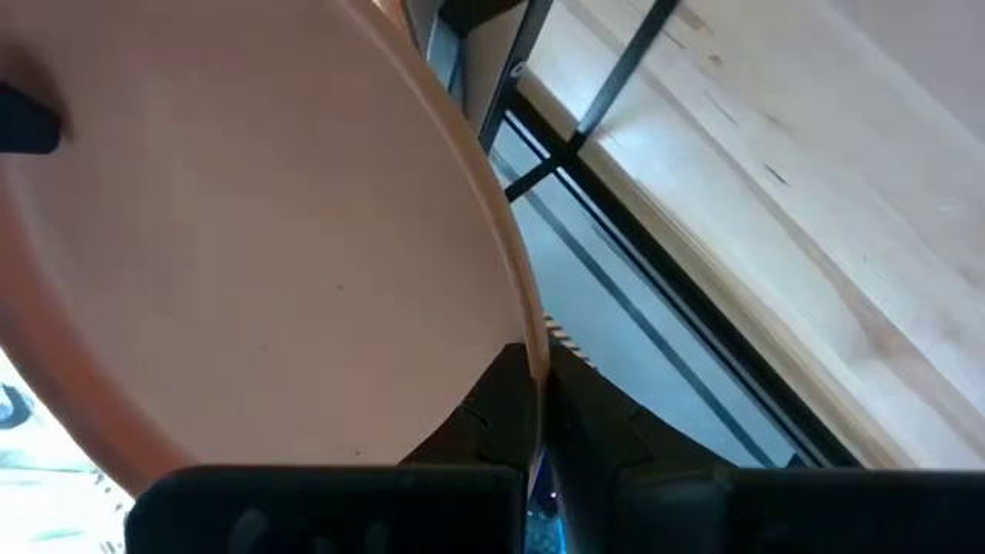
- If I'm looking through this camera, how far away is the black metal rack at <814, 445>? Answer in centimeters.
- about 35.7 cm
